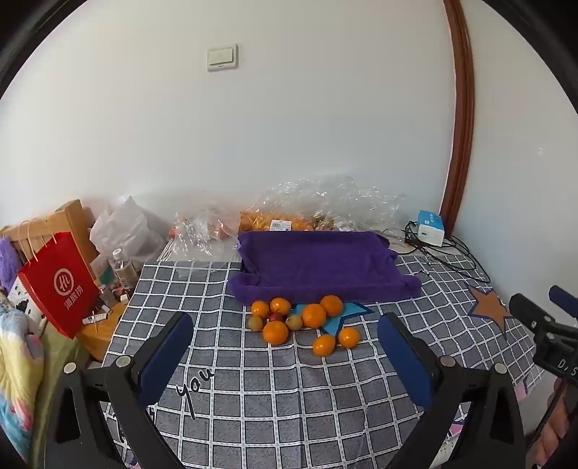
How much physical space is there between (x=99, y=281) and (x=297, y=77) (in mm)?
915

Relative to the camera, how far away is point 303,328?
0.35m

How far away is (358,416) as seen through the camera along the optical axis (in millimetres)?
221

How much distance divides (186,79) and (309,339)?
0.73 metres

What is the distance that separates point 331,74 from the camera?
0.47m

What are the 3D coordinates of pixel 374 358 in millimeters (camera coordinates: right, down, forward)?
(138, 169, 296)

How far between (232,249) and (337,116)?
47.7 centimetres

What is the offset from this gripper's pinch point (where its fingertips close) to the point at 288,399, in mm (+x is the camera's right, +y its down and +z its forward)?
(4, 164, 117)

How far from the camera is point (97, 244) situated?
485mm

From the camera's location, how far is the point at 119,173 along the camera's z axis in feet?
1.92

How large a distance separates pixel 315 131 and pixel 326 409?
649 millimetres

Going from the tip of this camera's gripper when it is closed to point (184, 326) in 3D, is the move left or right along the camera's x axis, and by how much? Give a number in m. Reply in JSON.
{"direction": "left", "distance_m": 0.047}

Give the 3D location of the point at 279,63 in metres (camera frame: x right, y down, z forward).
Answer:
(-0.019, -0.518, 0.453)

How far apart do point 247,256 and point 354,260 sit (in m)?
0.24

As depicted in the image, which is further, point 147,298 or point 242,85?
point 242,85

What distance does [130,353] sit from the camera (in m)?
0.27

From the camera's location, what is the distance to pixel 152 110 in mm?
489

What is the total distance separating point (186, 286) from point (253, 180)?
376mm

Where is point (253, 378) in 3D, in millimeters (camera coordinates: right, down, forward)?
(-45, 179, 271)

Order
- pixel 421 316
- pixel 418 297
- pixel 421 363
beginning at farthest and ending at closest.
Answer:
pixel 418 297 > pixel 421 316 > pixel 421 363

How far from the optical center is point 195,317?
363 mm

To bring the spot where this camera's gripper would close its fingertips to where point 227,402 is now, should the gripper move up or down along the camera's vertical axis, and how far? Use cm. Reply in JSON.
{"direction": "down", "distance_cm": 17.0}

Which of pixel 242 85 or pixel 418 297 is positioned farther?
pixel 242 85

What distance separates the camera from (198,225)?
52.5cm

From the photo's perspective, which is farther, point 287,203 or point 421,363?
point 287,203

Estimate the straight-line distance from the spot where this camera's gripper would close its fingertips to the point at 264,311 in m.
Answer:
0.24

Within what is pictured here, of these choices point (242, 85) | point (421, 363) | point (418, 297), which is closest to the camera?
point (421, 363)
